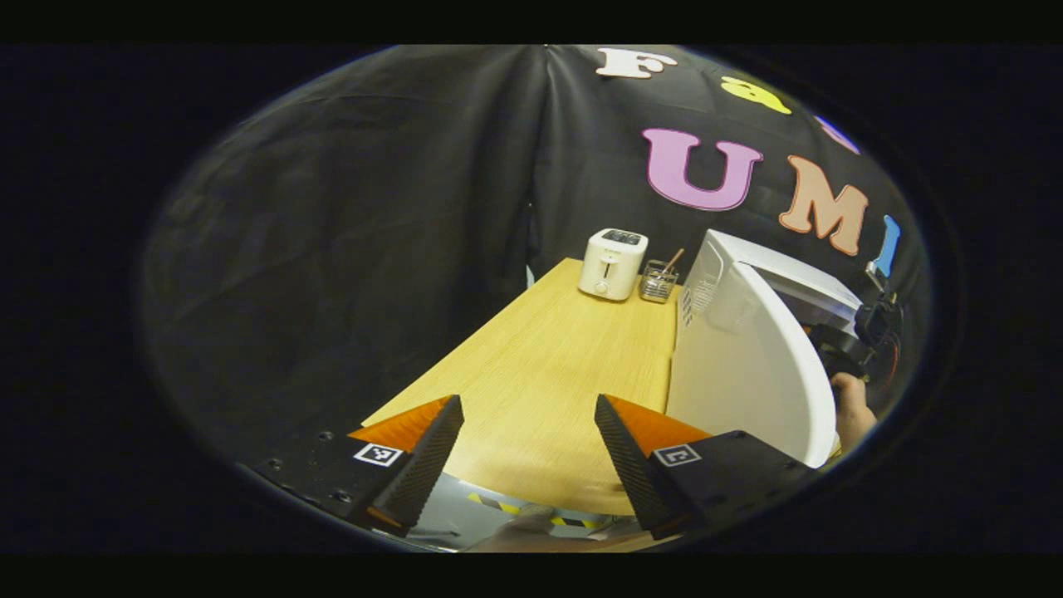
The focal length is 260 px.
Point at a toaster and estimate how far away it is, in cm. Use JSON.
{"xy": [614, 264], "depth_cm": 54.7}
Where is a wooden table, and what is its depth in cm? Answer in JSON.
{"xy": [539, 374], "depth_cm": 39.5}
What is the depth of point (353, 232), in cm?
37.8
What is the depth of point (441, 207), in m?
0.52
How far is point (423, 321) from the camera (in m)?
0.60
